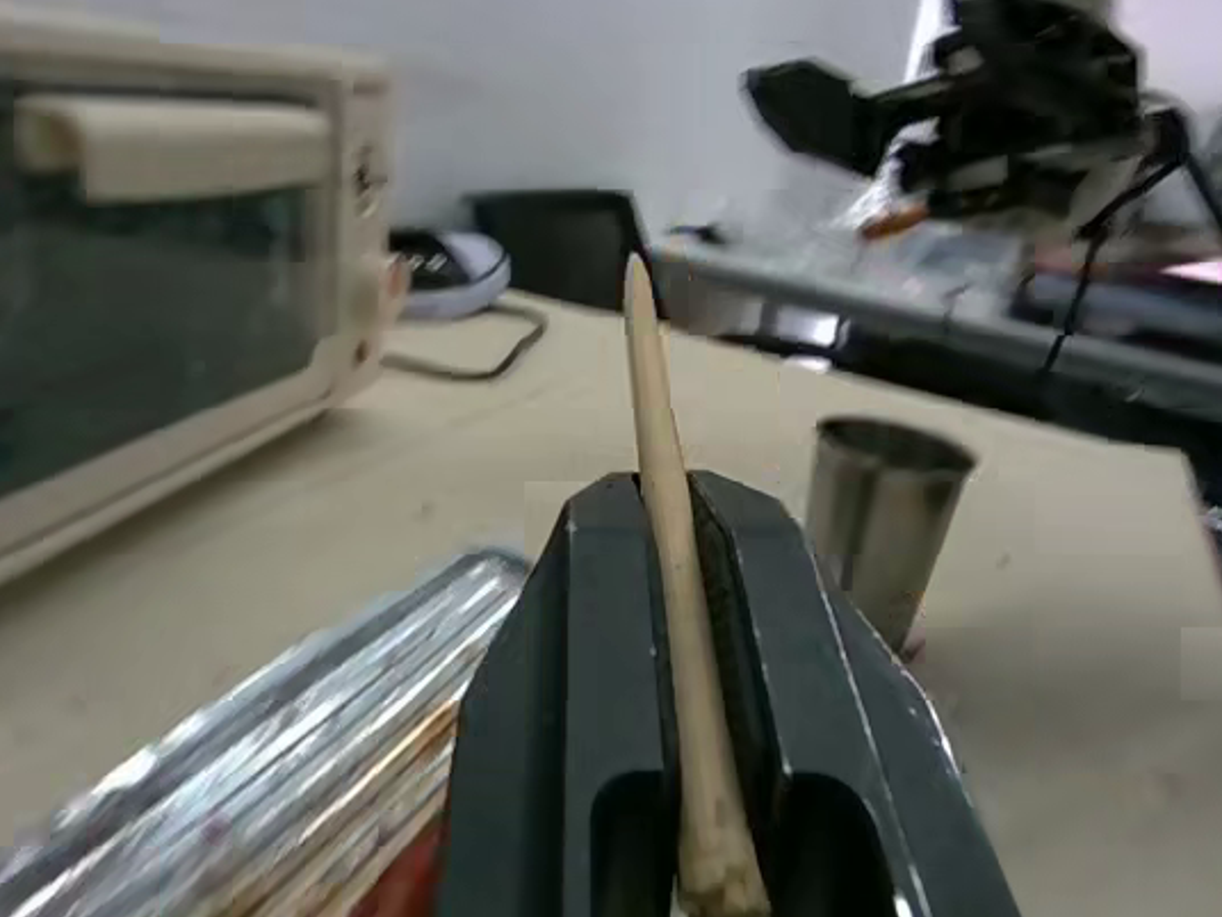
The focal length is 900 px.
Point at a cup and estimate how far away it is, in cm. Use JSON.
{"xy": [888, 480], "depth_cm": 31.6}
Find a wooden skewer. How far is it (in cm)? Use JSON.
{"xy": [721, 888], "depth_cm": 5.9}
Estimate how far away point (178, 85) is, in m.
0.312
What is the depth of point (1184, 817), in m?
0.278
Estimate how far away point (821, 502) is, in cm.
34.0
